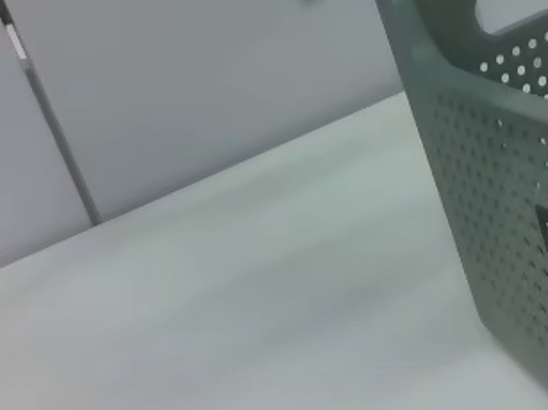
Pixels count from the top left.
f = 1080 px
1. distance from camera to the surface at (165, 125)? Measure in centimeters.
It's roughly 89.4 cm from the lens.
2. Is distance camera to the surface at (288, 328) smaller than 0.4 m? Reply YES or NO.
NO
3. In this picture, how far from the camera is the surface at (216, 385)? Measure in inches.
The camera is 22.9 in from the surface at (216, 385).
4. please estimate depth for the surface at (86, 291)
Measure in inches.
It's about 29.7 in away.
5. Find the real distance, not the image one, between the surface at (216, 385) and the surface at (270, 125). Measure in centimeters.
It's about 37.7 cm.
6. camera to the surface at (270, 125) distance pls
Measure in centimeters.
Depth: 92.1 cm.
